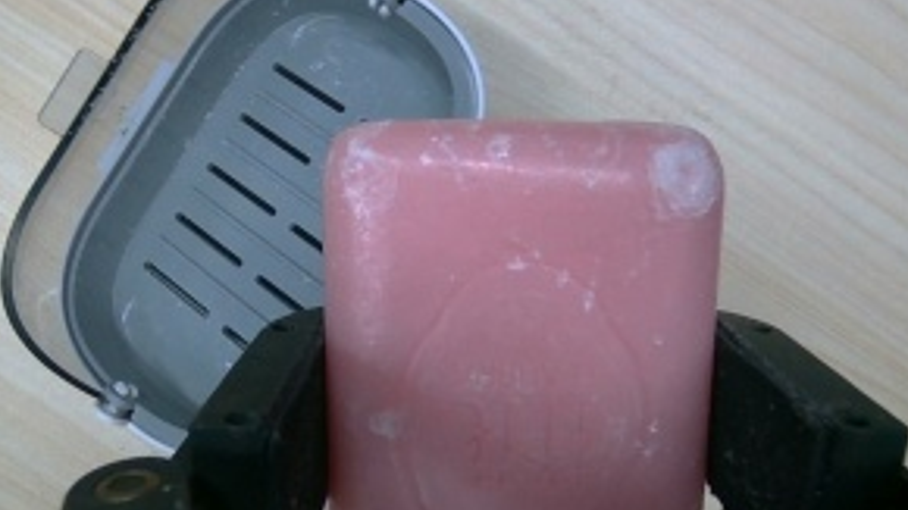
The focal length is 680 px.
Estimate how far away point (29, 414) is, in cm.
22.1
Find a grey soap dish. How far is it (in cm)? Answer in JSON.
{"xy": [283, 45], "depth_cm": 18.8}
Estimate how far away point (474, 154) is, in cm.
8.0
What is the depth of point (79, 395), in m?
0.220
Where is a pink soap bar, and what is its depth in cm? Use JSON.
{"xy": [524, 233], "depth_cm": 8.0}
